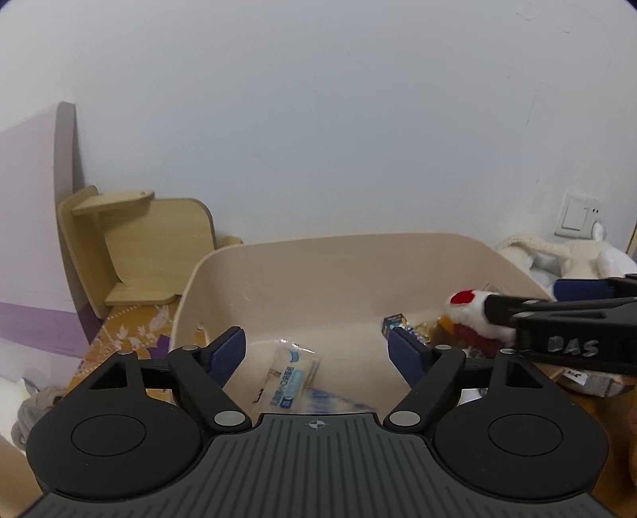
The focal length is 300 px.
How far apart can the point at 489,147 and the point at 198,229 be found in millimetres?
400

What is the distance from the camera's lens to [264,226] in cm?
39.5

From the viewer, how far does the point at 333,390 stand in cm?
27.3

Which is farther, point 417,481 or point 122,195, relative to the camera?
point 122,195

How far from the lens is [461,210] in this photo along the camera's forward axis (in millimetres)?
400

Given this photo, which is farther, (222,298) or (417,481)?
(222,298)

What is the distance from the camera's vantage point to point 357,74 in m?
0.301

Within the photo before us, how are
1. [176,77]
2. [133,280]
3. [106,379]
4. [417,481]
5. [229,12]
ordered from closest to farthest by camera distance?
[417,481] → [106,379] → [229,12] → [176,77] → [133,280]

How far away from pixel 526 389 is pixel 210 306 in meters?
0.246

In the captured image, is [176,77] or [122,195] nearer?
[176,77]

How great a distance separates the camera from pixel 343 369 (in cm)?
29.7

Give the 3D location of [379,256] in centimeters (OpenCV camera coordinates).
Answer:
(6.4, -0.5, 30.9)

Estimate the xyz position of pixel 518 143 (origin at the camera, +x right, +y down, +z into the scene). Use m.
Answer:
(0.300, -0.176, 0.348)

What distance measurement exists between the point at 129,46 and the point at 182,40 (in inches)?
3.11

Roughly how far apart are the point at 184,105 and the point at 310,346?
32.3cm

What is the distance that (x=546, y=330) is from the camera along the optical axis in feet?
0.356

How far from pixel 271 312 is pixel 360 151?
0.220 metres

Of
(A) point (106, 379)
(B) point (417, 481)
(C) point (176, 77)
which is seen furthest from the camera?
(C) point (176, 77)

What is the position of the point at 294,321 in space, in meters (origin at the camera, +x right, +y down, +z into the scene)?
(-0.026, 0.067, 0.326)

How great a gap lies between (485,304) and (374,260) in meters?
0.143

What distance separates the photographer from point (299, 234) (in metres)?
0.404

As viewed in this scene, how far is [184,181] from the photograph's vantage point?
0.353 m

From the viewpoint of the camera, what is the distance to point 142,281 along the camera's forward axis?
374 millimetres
